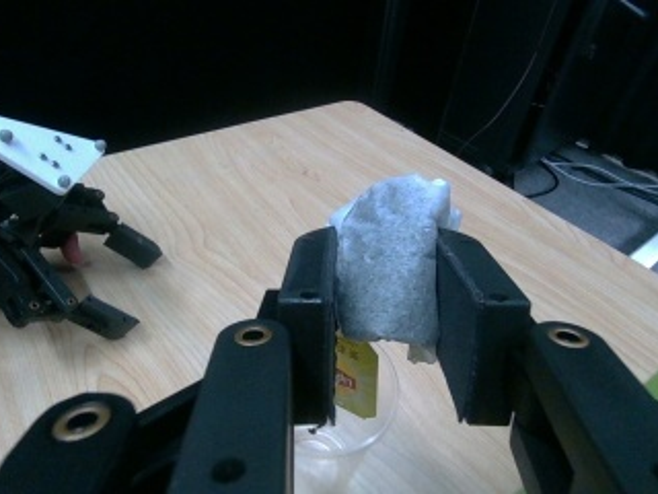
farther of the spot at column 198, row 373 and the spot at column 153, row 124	the spot at column 153, row 124
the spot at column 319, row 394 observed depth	8 cm
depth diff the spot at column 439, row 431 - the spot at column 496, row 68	-112 cm
